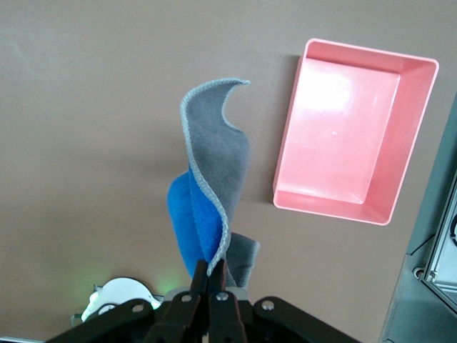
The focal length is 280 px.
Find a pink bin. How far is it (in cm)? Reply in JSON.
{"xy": [359, 100], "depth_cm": 60.3}
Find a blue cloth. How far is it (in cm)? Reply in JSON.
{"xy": [203, 196], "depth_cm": 15.4}
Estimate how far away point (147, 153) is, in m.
0.65
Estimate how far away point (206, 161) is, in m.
0.16
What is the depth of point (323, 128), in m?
0.62
